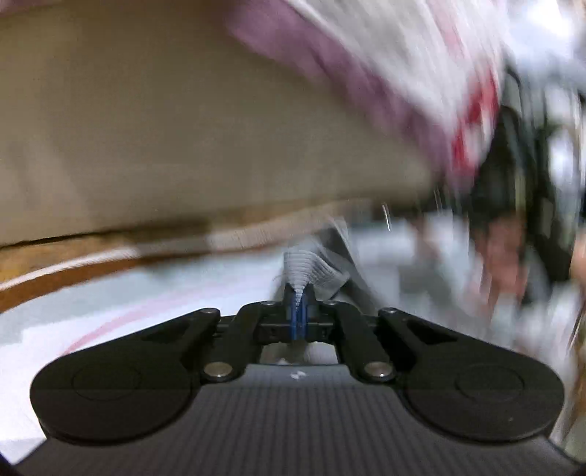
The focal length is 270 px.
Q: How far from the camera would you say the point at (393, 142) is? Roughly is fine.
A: 298 millimeters
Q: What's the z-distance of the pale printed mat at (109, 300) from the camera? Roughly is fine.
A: 175 millimeters
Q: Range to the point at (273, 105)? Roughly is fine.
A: 218 millimeters
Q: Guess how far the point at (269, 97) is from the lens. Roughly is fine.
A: 211 millimeters
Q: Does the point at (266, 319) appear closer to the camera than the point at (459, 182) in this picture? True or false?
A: True
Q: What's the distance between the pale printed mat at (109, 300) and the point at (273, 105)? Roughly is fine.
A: 211 millimeters
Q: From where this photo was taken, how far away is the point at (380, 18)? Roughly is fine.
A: 191 millimeters
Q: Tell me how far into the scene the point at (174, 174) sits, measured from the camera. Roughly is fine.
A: 212 millimeters
